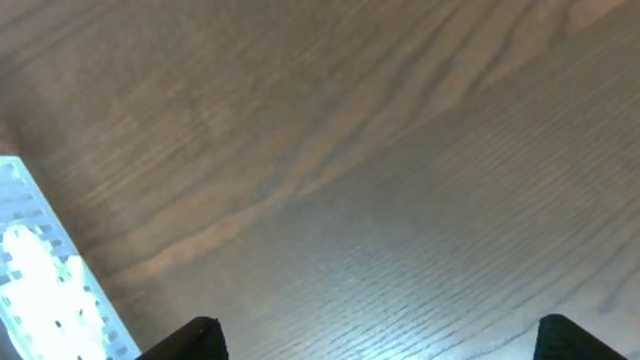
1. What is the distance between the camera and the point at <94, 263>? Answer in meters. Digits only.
0.411
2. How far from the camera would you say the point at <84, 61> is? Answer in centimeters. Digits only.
39.5
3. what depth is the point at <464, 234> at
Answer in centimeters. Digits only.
34.7
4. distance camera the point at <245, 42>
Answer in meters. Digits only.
0.367
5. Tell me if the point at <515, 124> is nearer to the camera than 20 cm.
no
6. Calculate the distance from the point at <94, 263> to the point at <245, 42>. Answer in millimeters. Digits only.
209
